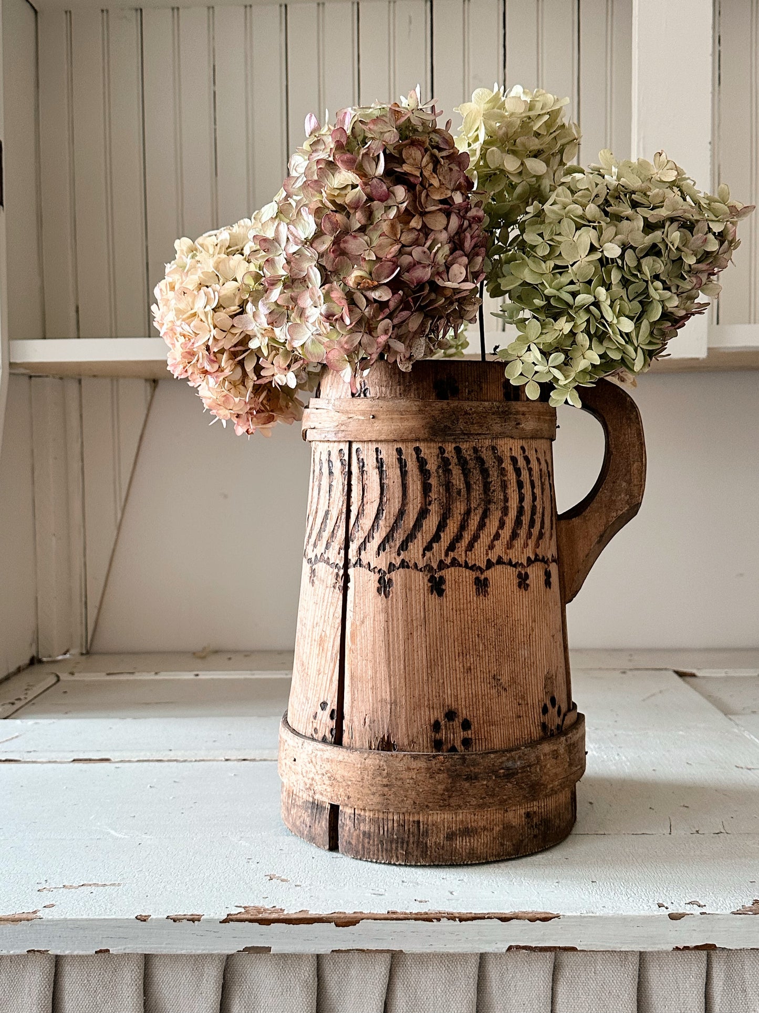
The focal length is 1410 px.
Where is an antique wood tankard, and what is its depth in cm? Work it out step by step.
Position in the image: (441, 616)
Edges: (413, 863), (474, 365)
Size in the image = √((474 − 413)² + (863 − 365)²) = 502 px
Real size ≈ 31.5 cm
Depth = focal length × real size / size in the image = 1410 × 31.5 / 502 = 88.5 cm
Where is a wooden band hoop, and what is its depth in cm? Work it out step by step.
Position in the image: (430, 775)
Edges: (281, 775), (582, 772)
Size in the image = √((582 − 281)² + (775 − 772)²) = 301 px
Real size ≈ 18.8 cm
Depth = focal length × real size / size in the image = 1410 × 18.8 / 301 = 88.1 cm
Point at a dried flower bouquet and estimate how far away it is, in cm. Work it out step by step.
Position in the image: (432, 253)
Edges: (157, 302), (748, 213)
Size in the image = √((748 − 157)² + (302 − 213)²) = 598 px
Real size ≈ 36.1 cm
Depth = focal length × real size / size in the image = 1410 × 36.1 / 598 = 85.1 cm
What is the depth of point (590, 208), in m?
0.844
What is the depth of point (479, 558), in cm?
88.0
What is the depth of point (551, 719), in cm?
90.6
